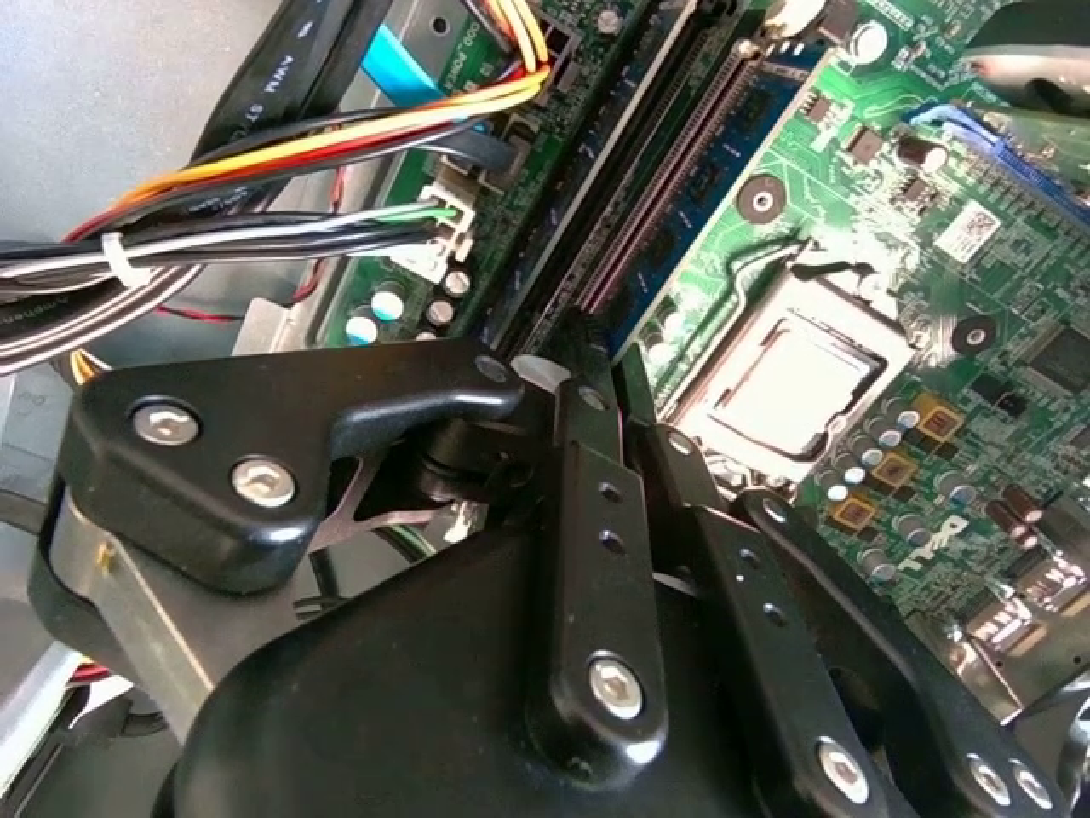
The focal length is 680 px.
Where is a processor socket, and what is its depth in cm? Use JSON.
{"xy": [808, 362], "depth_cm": 18.1}
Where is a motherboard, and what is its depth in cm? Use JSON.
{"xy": [789, 196], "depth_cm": 16.3}
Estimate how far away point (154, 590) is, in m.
0.066
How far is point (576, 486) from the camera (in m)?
0.096
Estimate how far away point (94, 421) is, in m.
0.067
